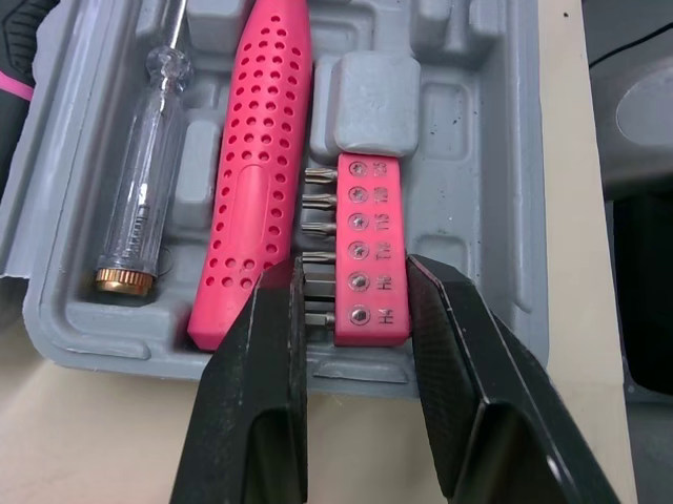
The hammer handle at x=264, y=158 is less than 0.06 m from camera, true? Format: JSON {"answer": false}
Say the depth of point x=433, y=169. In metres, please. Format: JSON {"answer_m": 0.117}
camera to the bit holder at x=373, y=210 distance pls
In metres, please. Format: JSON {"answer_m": 0.102}
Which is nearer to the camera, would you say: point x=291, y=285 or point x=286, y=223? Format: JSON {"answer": "point x=291, y=285"}
